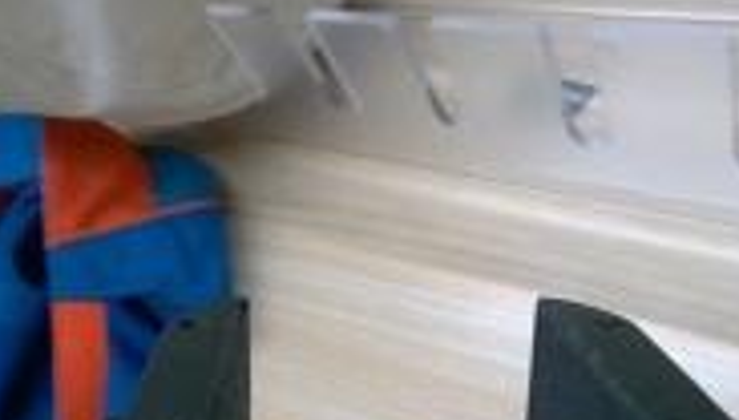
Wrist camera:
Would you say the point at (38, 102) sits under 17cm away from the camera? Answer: No
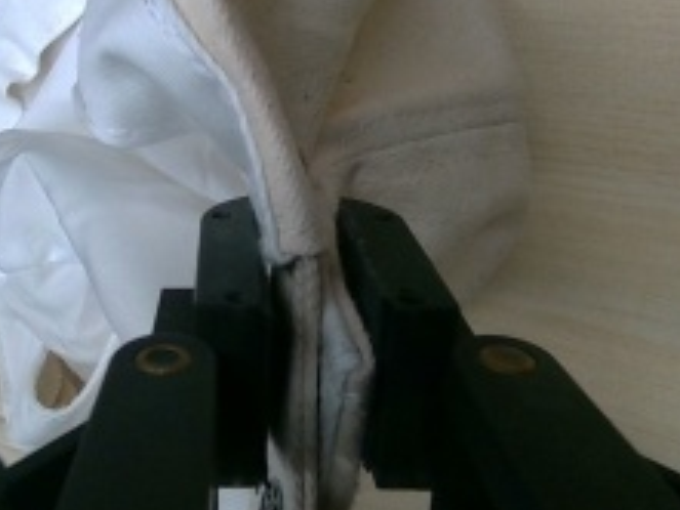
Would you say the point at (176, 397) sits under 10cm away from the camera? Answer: Yes
